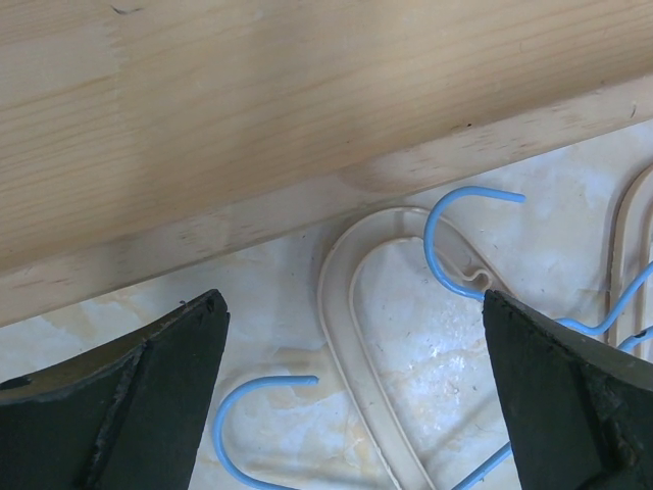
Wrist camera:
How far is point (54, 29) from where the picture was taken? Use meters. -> 0.180 meters
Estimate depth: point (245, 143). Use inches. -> 7.5 inches
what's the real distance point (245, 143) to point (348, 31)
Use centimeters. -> 6.5 centimeters
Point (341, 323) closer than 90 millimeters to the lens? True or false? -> false
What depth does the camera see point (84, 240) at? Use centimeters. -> 18.8 centimeters
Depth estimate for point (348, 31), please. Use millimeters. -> 188 millimeters
